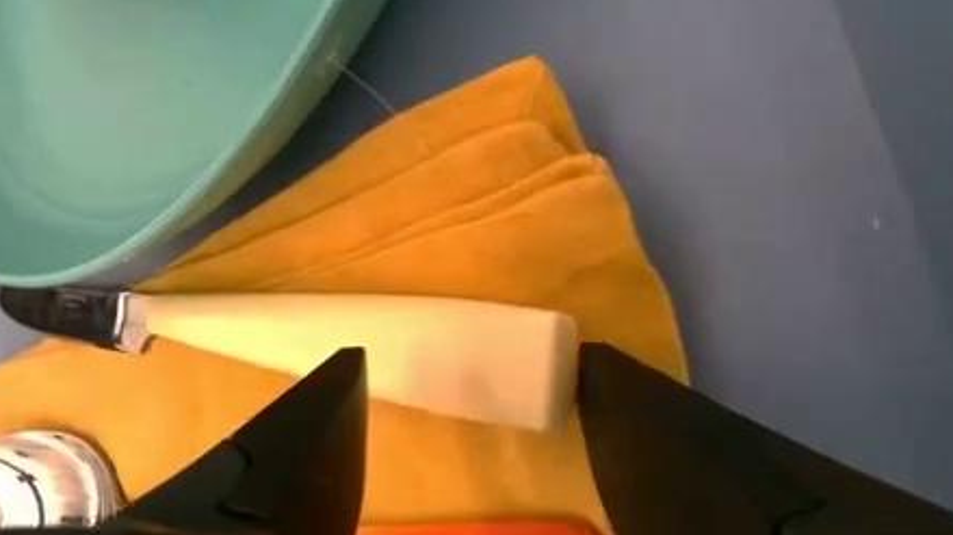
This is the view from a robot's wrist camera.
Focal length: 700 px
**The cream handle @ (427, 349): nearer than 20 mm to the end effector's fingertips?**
Yes.

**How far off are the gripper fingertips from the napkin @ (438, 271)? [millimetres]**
20

